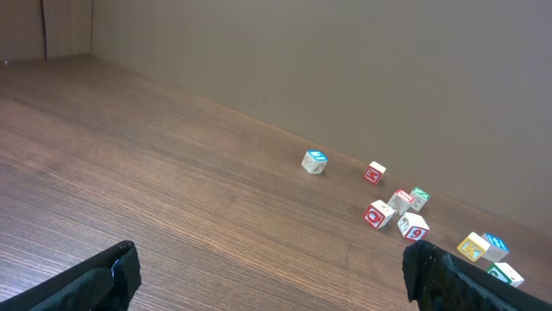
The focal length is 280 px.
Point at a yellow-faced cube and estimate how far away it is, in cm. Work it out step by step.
Position in the image: (474, 245)
Opposite edges: (465, 255), (482, 238)
Size in pixels = sqrt((482 - 465)^2 + (255 - 238)^2) = 24 px
Real size ≈ 3.7 cm
Distance from the camera = focal length * real size / size in pixels = 280 * 3.7 / 24 = 43.2 cm
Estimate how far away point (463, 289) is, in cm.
6.9
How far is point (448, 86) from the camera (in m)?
0.537
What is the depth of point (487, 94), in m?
0.530
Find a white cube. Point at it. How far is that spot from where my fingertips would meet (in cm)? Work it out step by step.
Where the fingertips would meet: at (274, 255), depth ≈ 9.5 cm
White cube: at (315, 160), depth ≈ 49.7 cm
Forward = object depth - fingertip depth = 49.7 - 9.5 = 40.2 cm
Right of the fingertips ≈ 6.8 cm
Down from the fingertips ≈ -2.7 cm
Straight-line distance = sqrt(forward^2 + right^2 + down^2) = sqrt(40.2^2 + 6.8^2 + (-2.7)^2) = 40.9 cm
